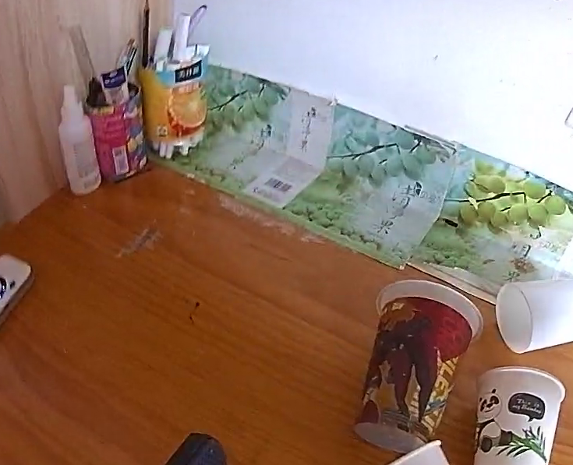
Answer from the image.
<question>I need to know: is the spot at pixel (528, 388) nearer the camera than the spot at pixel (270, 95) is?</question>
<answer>Yes.</answer>
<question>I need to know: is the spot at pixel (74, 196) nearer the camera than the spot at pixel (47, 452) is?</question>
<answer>No.</answer>
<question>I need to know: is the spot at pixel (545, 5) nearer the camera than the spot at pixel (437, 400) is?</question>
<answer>No.</answer>
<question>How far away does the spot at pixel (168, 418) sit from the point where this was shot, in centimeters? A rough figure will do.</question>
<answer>35 cm.</answer>
